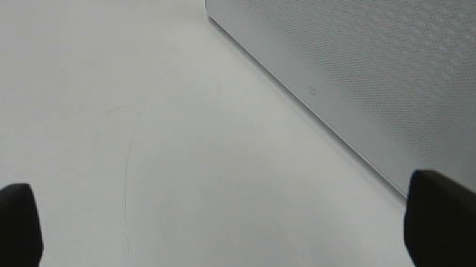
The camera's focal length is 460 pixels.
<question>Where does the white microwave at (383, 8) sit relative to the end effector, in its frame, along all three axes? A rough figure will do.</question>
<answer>11 cm right, 2 cm up, 22 cm forward</answer>
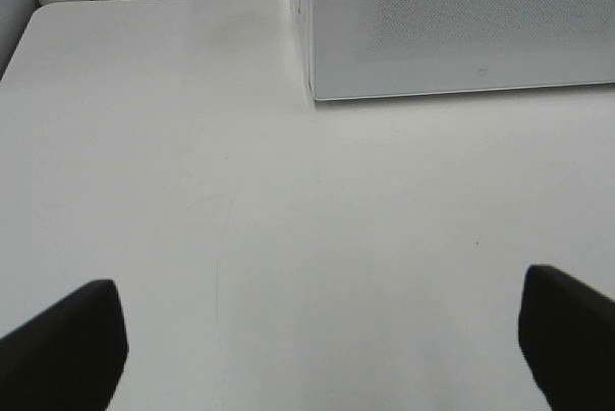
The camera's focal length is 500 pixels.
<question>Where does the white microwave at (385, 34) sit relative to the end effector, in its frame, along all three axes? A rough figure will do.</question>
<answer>6 cm right, 5 cm up, 39 cm forward</answer>
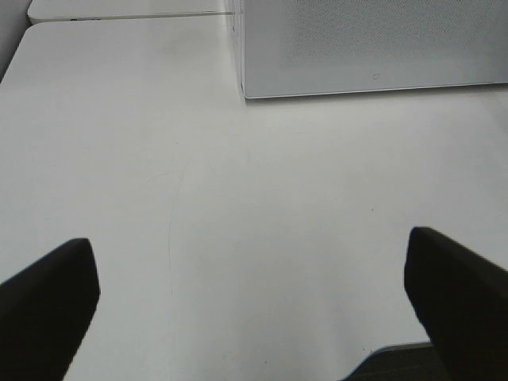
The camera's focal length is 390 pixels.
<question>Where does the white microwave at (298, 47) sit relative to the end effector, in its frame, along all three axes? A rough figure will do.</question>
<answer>6 cm right, 5 cm up, 39 cm forward</answer>
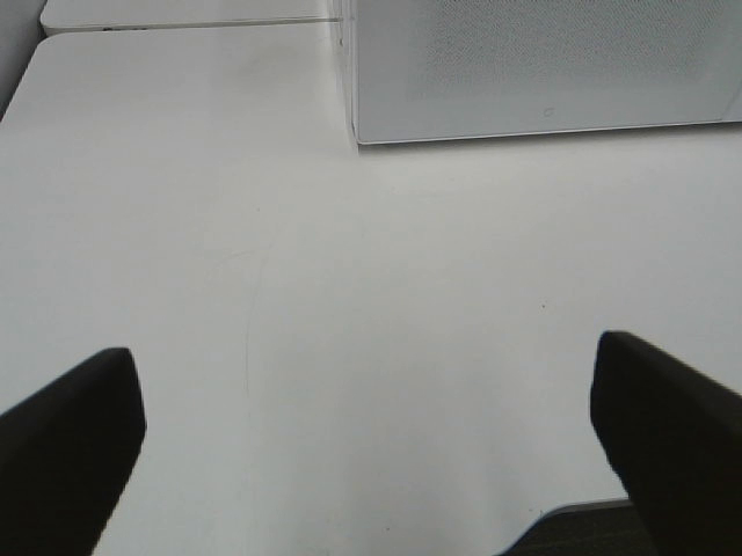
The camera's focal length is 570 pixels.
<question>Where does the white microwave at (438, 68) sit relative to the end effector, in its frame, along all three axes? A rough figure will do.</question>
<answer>6 cm right, 5 cm up, 39 cm forward</answer>
